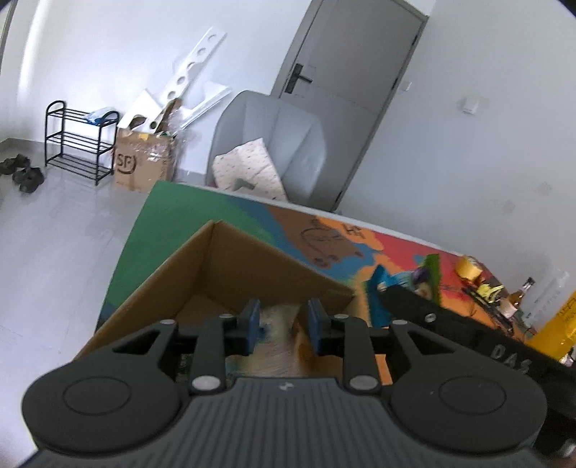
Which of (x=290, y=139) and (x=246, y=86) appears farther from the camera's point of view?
(x=246, y=86)

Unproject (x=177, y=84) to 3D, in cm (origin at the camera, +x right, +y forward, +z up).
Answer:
(-70.6, 143.8, 102.7)

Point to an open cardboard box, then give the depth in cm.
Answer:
(252, 259), 25.0 cm

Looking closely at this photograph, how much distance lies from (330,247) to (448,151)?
3.959 feet

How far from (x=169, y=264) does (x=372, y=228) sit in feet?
1.854

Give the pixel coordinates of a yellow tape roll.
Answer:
(468,268)

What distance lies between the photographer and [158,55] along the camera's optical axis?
4.406ft

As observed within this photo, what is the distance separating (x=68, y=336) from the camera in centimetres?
72.1

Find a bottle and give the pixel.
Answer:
(518, 299)

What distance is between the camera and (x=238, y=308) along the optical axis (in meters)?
0.279

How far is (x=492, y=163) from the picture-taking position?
3.109ft

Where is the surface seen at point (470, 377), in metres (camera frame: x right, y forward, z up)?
(0.050, 0.052, -0.037)

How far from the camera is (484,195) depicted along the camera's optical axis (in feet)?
3.235

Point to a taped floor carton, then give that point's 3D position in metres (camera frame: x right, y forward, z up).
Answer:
(144, 162), at (-0.902, 1.501, 0.503)

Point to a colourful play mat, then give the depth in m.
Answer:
(324, 230), 0.547 m

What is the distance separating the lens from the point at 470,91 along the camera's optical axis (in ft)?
3.487

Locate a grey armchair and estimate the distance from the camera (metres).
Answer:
[274, 144], 1.086 metres

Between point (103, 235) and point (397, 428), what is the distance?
1527 millimetres

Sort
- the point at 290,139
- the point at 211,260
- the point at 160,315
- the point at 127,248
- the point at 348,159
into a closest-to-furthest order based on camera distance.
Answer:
the point at 160,315 < the point at 211,260 < the point at 127,248 < the point at 290,139 < the point at 348,159

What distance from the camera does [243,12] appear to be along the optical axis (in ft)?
4.199

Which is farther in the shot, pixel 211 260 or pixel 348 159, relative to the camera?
pixel 348 159

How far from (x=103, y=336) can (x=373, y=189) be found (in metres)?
1.938

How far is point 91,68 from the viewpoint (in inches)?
48.80
